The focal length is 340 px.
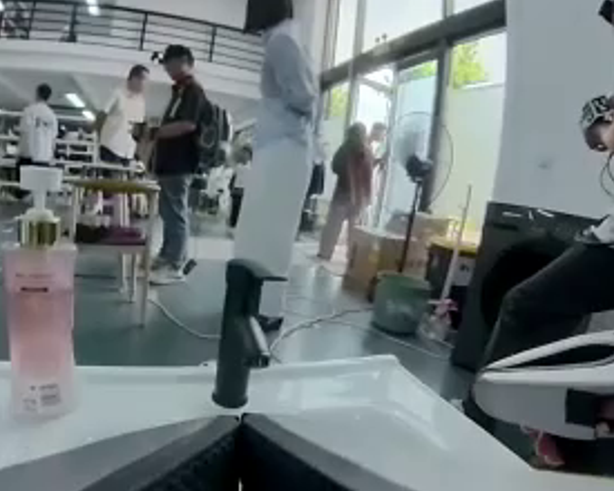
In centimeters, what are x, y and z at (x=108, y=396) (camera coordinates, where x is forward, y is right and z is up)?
(33.8, -23.0, -18.3)

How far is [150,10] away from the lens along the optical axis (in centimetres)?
424.2

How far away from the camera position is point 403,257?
260.0 cm

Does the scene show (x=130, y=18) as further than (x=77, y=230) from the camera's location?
Yes

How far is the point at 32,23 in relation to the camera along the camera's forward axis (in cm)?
354.5

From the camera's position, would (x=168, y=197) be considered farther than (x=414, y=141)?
No

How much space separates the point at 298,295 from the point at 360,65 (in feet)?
11.112

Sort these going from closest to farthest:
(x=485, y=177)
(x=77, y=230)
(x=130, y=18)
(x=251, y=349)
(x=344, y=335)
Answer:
(x=251, y=349)
(x=77, y=230)
(x=344, y=335)
(x=485, y=177)
(x=130, y=18)

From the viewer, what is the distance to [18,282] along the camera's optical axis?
9.32 inches

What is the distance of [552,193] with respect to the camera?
6.653ft

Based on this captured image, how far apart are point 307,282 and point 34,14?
5.656 metres

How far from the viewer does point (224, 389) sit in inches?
14.77

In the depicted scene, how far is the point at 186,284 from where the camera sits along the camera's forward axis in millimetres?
2230

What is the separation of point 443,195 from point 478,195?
0.415 meters

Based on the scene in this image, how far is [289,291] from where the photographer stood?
99.98 inches

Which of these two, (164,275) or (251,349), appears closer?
(251,349)

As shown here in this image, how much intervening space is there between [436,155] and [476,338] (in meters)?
2.141

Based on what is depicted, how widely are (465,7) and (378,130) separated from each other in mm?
1668

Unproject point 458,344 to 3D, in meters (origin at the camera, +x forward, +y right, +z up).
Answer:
(1.705, 0.798, -0.511)

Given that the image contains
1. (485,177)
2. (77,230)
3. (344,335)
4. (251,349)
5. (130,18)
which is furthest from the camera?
(130,18)

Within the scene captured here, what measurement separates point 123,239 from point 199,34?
4776 millimetres

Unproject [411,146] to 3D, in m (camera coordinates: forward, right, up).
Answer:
(3.556, 1.138, 1.053)

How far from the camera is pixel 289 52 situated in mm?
1321
